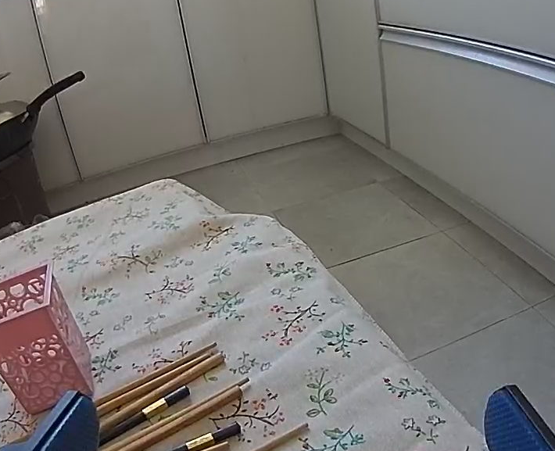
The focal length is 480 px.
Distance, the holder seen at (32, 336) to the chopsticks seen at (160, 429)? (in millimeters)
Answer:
Straight line: 125 millimeters.
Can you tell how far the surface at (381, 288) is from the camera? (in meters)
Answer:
0.87 meters, roughly.
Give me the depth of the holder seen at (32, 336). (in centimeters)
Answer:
The depth is 34 centimeters.
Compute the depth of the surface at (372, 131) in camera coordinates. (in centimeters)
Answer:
128 centimeters or so.
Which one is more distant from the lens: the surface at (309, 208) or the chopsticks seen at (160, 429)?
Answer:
The surface at (309, 208) lies farther out.
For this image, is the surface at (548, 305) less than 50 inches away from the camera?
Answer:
yes
